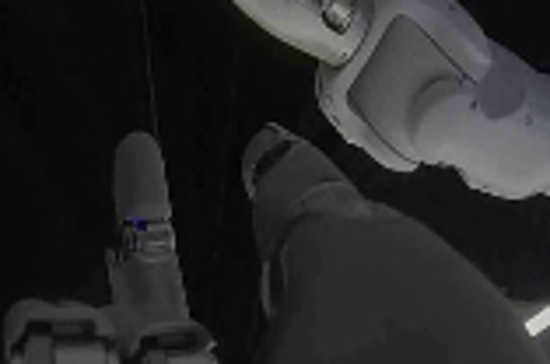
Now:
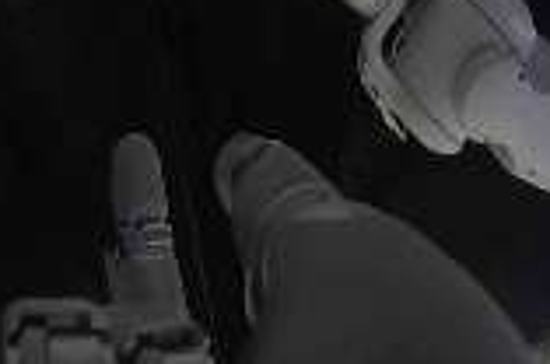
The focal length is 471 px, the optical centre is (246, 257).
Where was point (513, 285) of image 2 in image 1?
[472, 232]
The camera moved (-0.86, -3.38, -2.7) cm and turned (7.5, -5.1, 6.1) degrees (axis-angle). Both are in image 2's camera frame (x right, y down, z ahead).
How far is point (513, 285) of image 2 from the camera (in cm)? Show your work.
Same point in image 1: (472, 232)
Lens distortion: too large to triangulate
Estimated depth: about 123.8 cm
